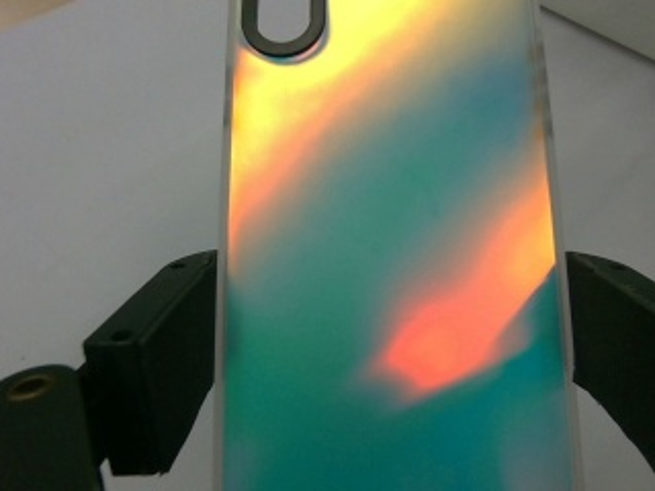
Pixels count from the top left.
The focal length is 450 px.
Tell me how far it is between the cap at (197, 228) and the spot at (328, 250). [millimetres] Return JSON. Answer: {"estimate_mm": null}
Can the camera see the case right now? Return JSON. Answer: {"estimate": true}
